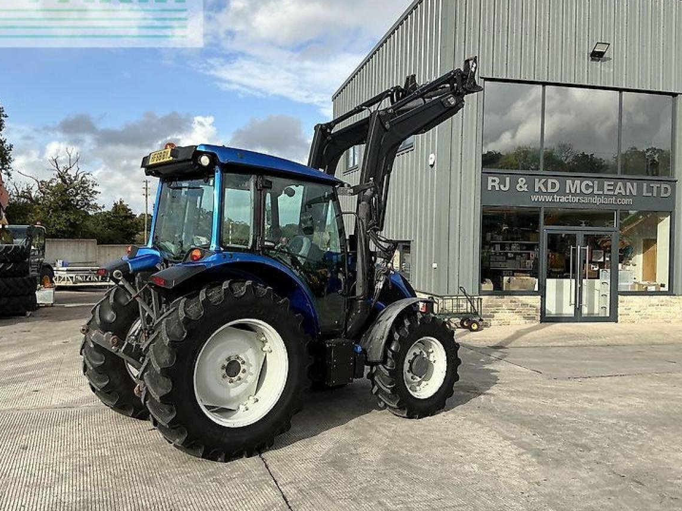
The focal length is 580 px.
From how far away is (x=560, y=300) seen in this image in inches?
517

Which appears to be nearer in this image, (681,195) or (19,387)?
(19,387)

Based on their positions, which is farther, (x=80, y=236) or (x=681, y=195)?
(x=80, y=236)

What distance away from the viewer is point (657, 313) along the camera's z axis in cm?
1360

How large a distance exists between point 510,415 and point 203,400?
3.17m

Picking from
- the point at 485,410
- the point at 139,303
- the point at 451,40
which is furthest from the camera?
the point at 451,40

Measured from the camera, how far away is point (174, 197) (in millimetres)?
5307

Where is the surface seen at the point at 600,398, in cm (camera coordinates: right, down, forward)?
(296, 163, 674)

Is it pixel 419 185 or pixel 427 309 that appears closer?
pixel 427 309

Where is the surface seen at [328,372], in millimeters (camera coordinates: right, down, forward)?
(-115, 1050, 5235)

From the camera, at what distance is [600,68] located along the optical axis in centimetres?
1304

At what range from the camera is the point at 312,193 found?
212 inches

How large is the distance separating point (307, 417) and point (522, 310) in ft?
27.3

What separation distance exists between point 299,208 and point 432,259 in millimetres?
7834

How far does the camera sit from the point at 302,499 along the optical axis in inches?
153

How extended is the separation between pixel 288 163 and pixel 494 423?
3155 mm

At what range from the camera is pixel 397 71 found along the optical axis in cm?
1489

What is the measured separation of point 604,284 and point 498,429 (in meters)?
9.21

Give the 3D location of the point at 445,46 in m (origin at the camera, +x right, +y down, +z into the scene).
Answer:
(2.19, -4.38, 12.18)

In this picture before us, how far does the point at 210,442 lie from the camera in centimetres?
428

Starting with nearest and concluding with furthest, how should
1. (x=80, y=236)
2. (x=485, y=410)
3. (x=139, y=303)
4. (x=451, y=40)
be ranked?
(x=139, y=303) → (x=485, y=410) → (x=451, y=40) → (x=80, y=236)

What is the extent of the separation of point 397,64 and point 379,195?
32.2 ft

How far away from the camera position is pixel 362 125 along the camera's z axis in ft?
22.1
